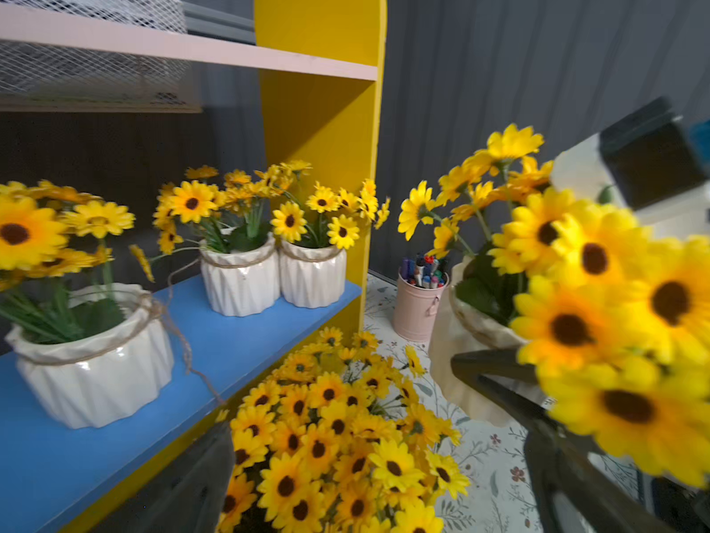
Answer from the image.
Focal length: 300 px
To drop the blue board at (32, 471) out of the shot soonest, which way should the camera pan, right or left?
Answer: Right.
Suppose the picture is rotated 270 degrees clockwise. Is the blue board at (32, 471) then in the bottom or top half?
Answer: Bottom.
